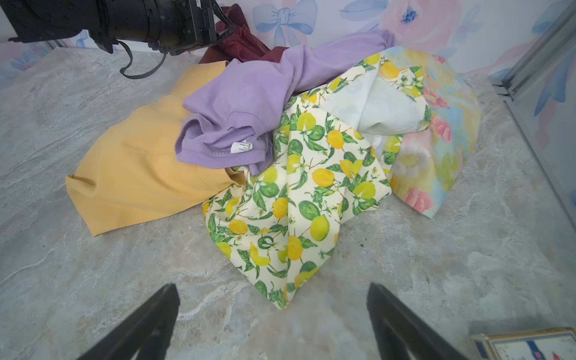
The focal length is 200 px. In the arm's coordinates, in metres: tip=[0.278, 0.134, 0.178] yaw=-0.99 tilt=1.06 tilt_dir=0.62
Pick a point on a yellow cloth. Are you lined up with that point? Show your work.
Yellow cloth: pixel (140, 174)
Spot straight below the gripper: (279, 312)
Gap right in the picture ≈ -0.170 m
Gap up in the picture ≈ 0.138 m
Picture right, in the arm's axes = (cos(yaw), sin(yaw)) = (cos(-0.99), sin(-0.99)) = (0.549, -0.836)
Picture up, in the arm's axes = (-sin(yaw), cos(yaw)) = (0.836, 0.549)
Move = gap right × picture right + gap up × picture up = -0.170 × (0.549, -0.836) + 0.138 × (0.836, 0.549) = (0.022, 0.218) m
New position = tip + move = (0.278, 0.134) + (0.022, 0.218) = (0.300, 0.352) m
Distance to move = √(0.022² + 0.218²) = 0.219 m
Lined up (within 0.02 m)? 0.219 ≥ 0.02, so no
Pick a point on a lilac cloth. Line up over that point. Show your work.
Lilac cloth: pixel (249, 93)
Spot straight below the gripper: (279, 312)
Gap right in the picture ≈ -0.033 m
Gap up in the picture ≈ 0.234 m
Picture right, in the arm's axes = (cos(yaw), sin(yaw)) = (cos(-0.99), sin(-0.99)) = (0.549, -0.836)
Picture up, in the arm's axes = (-sin(yaw), cos(yaw)) = (0.836, 0.549)
Move = gap right × picture right + gap up × picture up = -0.033 × (0.549, -0.836) + 0.234 × (0.836, 0.549) = (0.178, 0.156) m
New position = tip + move = (0.278, 0.134) + (0.178, 0.156) = (0.456, 0.290) m
Distance to move = √(0.178² + 0.156²) = 0.237 m
Lined up before the move (within 0.02 m)? 0.237 ≥ 0.02, so no
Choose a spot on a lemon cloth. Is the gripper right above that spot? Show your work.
Lemon cloth: pixel (311, 187)
Spot straight below the gripper: (279, 312)
Gap right in the picture ≈ 0.039 m
Gap up in the picture ≈ 0.105 m
Picture right, in the arm's axes = (cos(yaw), sin(yaw)) = (cos(-0.99), sin(-0.99)) = (0.549, -0.836)
Picture up, in the arm's axes = (-sin(yaw), cos(yaw)) = (0.836, 0.549)
Move = gap right × picture right + gap up × picture up = 0.039 × (0.549, -0.836) + 0.105 × (0.836, 0.549) = (0.109, 0.025) m
New position = tip + move = (0.278, 0.134) + (0.109, 0.025) = (0.387, 0.159) m
Distance to move = √(0.109² + 0.025²) = 0.112 m
Lined up (within 0.02 m)? 0.112 ≥ 0.02, so no
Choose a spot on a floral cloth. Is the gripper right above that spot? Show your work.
Floral cloth: pixel (445, 124)
Spot straight below the gripper: (279, 312)
Gap right in the picture ≈ 0.238 m
Gap up in the picture ≈ 0.204 m
Picture right, in the arm's axes = (cos(yaw), sin(yaw)) = (cos(-0.99), sin(-0.99)) = (0.549, -0.836)
Picture up, in the arm's axes = (-sin(yaw), cos(yaw)) = (0.836, 0.549)
Move = gap right × picture right + gap up × picture up = 0.238 × (0.549, -0.836) + 0.204 × (0.836, 0.549) = (0.301, -0.087) m
New position = tip + move = (0.278, 0.134) + (0.301, -0.087) = (0.579, 0.047) m
Distance to move = √(0.301² + (-0.087)²) = 0.313 m
Lined up (within 0.02 m)? 0.313 ≥ 0.02, so no
